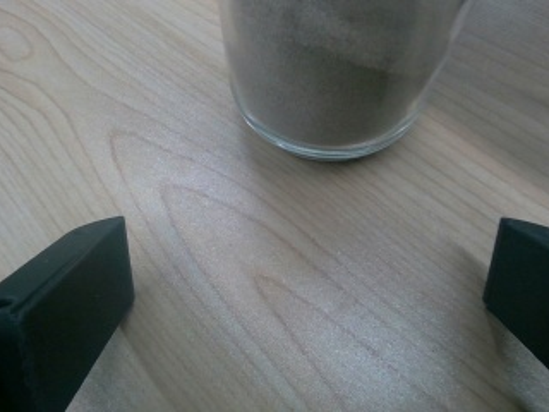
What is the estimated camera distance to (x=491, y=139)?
0.313ft

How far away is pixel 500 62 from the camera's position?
0.108m

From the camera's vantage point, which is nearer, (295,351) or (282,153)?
(295,351)

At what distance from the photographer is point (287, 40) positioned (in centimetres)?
6.2

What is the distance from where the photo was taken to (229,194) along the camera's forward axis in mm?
88

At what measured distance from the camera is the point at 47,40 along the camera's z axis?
0.111m

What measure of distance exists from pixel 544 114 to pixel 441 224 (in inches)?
1.86

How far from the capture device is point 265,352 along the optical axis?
0.236 feet

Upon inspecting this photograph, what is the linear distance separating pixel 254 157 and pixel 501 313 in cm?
6.1

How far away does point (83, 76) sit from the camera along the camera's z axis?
104mm

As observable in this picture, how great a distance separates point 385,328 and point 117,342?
0.173 feet

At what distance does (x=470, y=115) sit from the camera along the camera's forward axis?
0.325 ft

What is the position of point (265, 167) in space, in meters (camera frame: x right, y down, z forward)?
(-0.002, -0.009, 0.091)

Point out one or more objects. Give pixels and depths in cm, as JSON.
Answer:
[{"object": "small jar", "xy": [340, 78], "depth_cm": 6.6}]

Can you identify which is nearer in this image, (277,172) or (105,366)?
(105,366)

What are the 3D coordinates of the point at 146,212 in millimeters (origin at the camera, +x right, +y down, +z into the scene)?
(-29, 1, 86)

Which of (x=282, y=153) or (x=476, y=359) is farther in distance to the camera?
(x=282, y=153)

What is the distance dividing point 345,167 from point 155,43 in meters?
0.069
